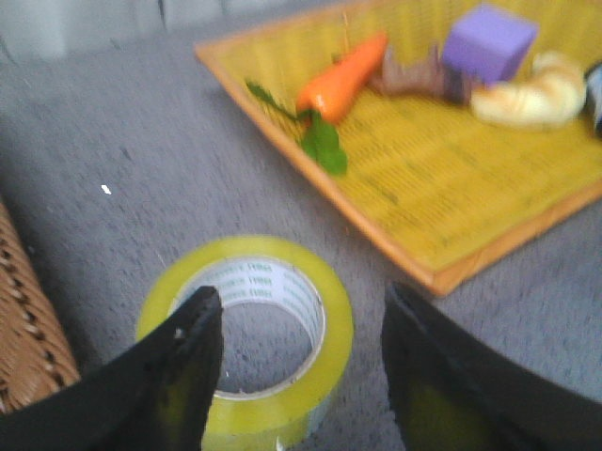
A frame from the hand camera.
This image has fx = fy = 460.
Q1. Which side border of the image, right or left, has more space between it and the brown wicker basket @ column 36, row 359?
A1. Right.

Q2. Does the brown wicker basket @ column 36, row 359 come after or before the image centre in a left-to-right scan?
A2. Before.

